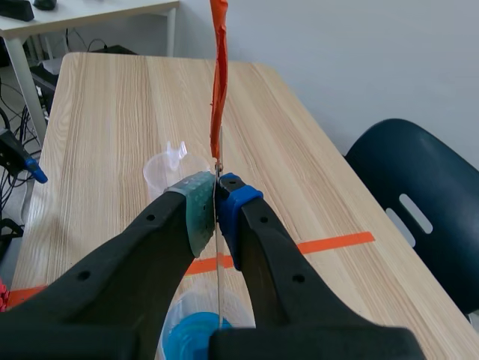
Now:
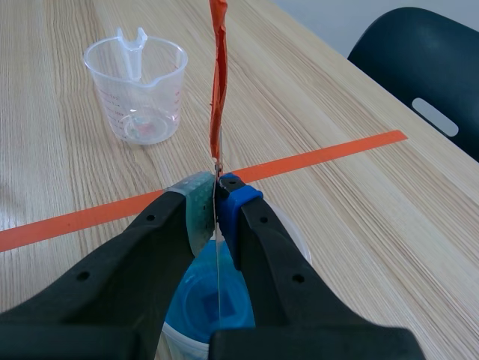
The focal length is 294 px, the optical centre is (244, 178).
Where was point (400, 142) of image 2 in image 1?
[367, 243]
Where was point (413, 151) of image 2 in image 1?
[376, 253]
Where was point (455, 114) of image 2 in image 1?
[431, 215]
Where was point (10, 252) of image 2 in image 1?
hidden
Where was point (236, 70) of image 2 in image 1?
[250, 162]
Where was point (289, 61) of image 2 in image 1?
[294, 157]
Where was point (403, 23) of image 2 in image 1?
[397, 131]
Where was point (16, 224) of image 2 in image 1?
hidden
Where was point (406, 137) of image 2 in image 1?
[373, 239]
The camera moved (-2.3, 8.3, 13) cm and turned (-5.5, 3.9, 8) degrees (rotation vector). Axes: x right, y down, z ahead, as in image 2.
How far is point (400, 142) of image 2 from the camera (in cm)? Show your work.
Match in image 1: (367, 243)
Lens distortion: small
Without the rotation = (367, 243) rotated by (5.5, -3.9, -8) degrees = (348, 197)
Disparity in y = 197 - 142 = 55 px
Pixels from centre = 197 - 178 = 19 px
Depth = (focal length * move down - pixels from centre * move ahead) / disparity = (294 * 8.3 - 19 * 13) / 55 = (2440.2 - 247) / 55 = 2193.2 / 55 = 39.9 cm
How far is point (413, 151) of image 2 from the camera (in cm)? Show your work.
Match in image 1: (376, 253)
Lens distortion: small
Without the rotation = (376, 253) rotated by (5.5, -3.9, -8) degrees = (357, 205)
Disparity in x = 357 - 413 = -56 px
Pixels from centre = 357 - 244 = 113 px
Depth = (focal length * move right - pixels from centre * move ahead) / disparity = (294 * (-2.3) - 113 * 13) / (-56) = (-676.2 - 1469) / (-56) = -2145.2 / (-56) = 38.3 cm
